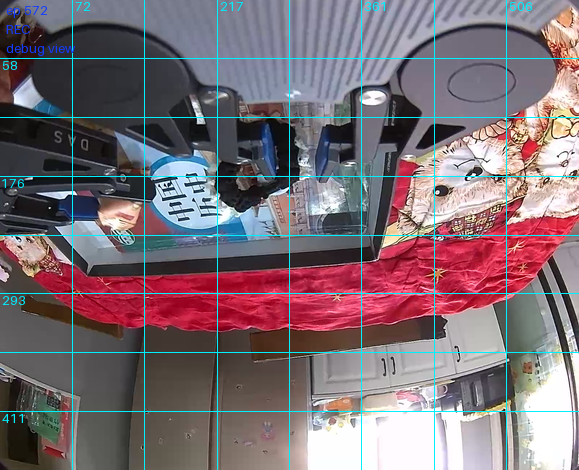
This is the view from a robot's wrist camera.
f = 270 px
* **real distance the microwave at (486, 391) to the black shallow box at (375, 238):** 180.8 centimetres
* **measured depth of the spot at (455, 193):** 20.2 centimetres
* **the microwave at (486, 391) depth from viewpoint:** 117.9 centimetres
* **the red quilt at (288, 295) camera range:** 33.1 centimetres
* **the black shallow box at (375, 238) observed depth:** 20.7 centimetres
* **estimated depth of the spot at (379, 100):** 6.1 centimetres
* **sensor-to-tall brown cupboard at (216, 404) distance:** 103.9 centimetres
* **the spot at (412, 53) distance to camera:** 4.2 centimetres
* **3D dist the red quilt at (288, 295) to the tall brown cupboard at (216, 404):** 104.6 centimetres
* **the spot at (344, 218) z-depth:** 21.9 centimetres
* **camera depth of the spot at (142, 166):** 17.9 centimetres
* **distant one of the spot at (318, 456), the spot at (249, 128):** the spot at (318, 456)
